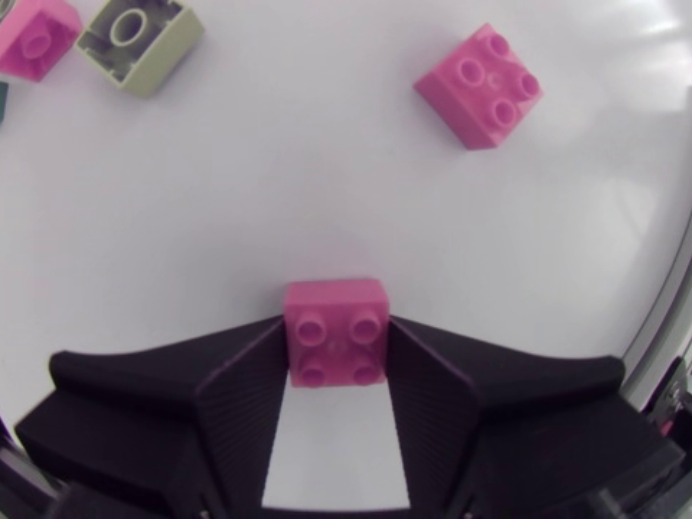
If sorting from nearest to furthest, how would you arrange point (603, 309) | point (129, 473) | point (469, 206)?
point (129, 473) → point (469, 206) → point (603, 309)

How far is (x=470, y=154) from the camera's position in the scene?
0.355 feet

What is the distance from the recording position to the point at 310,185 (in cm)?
10.4

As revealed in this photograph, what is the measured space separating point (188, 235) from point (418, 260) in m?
0.082

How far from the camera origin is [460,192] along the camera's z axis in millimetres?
111

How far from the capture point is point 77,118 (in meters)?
0.085

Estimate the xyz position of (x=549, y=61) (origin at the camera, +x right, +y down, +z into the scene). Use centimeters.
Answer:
(8.9, -8.3, 10.1)

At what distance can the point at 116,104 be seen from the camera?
86mm

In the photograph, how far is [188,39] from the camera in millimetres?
77

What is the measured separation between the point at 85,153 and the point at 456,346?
136 millimetres

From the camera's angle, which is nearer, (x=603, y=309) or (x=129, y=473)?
(x=129, y=473)

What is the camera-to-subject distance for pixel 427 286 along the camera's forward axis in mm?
119

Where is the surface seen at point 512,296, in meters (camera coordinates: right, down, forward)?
(0.071, 0.017, 0.126)

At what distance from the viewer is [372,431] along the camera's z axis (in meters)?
0.136

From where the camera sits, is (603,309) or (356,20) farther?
(603,309)

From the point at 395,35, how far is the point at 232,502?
14.0 cm

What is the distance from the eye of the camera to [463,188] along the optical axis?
11.1 cm

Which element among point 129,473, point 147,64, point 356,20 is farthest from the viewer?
point 356,20

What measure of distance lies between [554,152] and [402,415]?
0.117 m

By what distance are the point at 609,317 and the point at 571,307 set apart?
0.042 metres

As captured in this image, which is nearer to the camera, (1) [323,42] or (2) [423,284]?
(1) [323,42]

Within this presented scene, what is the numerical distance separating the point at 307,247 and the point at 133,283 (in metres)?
0.069

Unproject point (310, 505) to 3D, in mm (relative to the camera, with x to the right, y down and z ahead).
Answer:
(-19, 143, 150)
